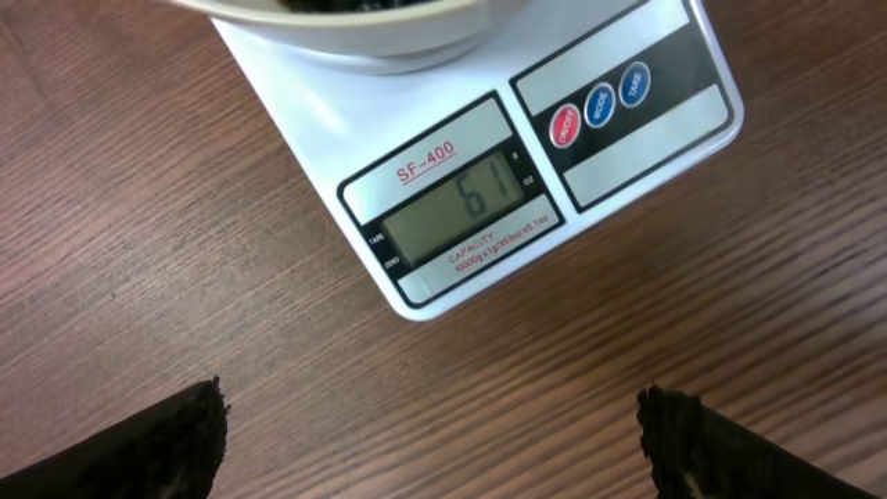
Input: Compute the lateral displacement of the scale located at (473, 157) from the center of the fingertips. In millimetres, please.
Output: right by 11 mm
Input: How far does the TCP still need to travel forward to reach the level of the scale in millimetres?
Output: 90 mm
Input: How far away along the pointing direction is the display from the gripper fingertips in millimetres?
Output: 86 mm
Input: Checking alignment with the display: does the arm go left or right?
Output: right
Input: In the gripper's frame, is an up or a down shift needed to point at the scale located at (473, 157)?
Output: up
